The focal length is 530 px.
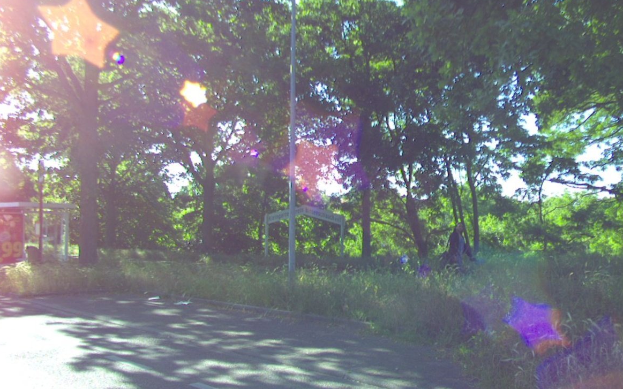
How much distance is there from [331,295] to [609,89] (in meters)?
5.86

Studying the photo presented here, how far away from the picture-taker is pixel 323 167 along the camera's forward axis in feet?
56.9

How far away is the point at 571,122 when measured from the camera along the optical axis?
26345 millimetres

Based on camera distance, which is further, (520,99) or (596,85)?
(520,99)

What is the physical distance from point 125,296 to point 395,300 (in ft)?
25.1

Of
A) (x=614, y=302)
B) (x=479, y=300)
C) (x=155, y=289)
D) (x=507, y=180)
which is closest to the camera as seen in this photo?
(x=614, y=302)

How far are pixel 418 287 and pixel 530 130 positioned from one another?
16.7m

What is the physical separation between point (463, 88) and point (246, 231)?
22.5m

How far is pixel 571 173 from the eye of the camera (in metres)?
20.8

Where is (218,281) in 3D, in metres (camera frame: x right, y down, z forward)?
(-2.08, 1.92, 12.24)

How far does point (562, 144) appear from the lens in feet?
80.1

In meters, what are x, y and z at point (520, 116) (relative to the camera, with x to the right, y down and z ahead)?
(4.52, -1.64, 11.31)

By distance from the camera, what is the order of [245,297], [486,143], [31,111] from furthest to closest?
[31,111] > [486,143] > [245,297]

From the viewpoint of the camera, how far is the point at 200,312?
1035 centimetres

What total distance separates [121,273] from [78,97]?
5.05m

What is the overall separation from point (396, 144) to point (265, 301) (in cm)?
977

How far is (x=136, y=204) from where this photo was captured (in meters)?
36.8

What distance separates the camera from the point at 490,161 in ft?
69.2

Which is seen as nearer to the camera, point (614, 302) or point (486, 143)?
point (614, 302)

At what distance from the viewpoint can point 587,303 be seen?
17.3 ft

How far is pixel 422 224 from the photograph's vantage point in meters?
26.2

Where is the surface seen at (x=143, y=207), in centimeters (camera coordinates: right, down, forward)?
(-1065, 88, 3520)
